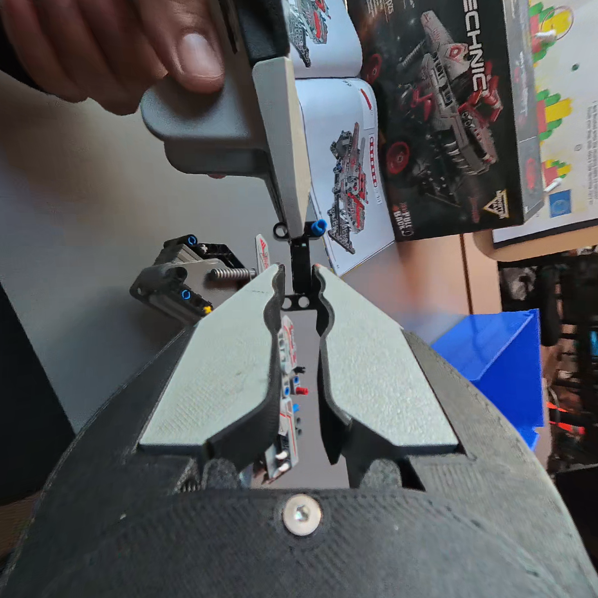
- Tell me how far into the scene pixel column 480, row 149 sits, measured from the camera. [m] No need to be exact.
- 0.31 m
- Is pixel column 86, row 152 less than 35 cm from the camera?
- yes
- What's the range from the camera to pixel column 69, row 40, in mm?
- 124 mm
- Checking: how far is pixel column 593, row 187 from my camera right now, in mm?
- 393 mm
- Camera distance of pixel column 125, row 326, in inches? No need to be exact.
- 8 in
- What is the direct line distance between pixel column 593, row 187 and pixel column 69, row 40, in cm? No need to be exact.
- 53 cm
